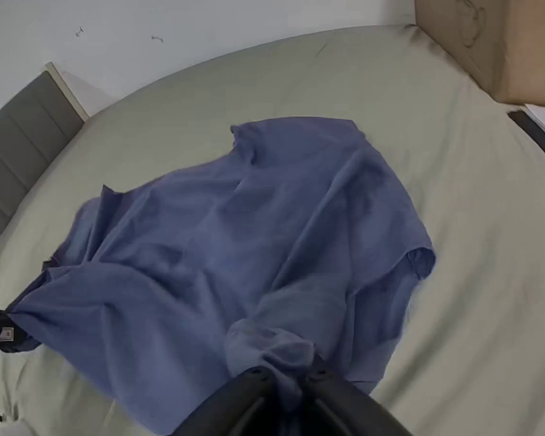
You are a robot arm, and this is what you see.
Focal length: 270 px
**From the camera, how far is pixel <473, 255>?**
0.200 meters

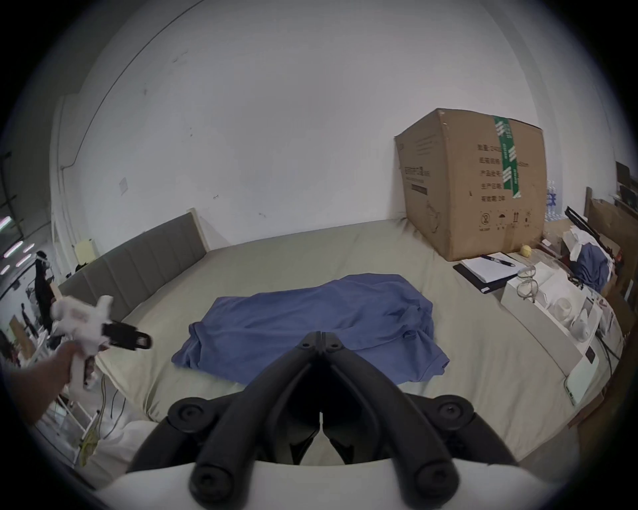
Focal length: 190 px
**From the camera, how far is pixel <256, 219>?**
1.252 meters

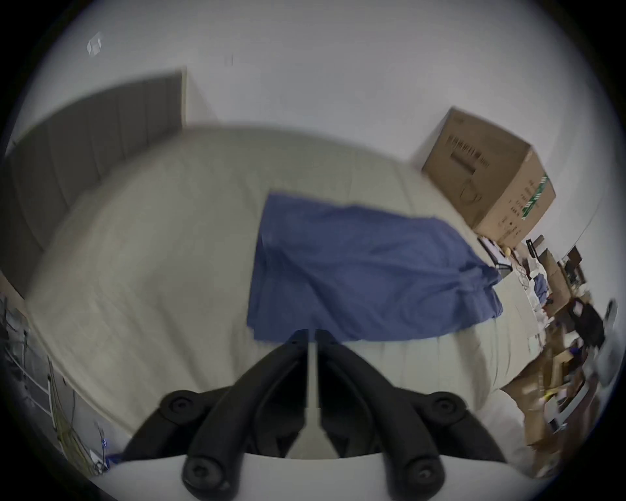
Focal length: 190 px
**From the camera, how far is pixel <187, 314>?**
0.201 meters

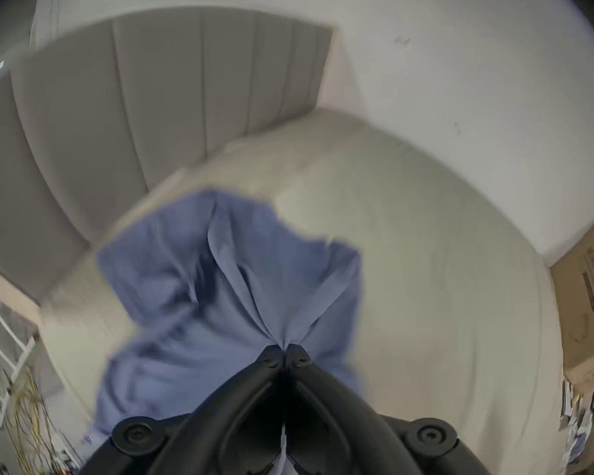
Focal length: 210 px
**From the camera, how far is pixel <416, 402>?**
0.218 meters

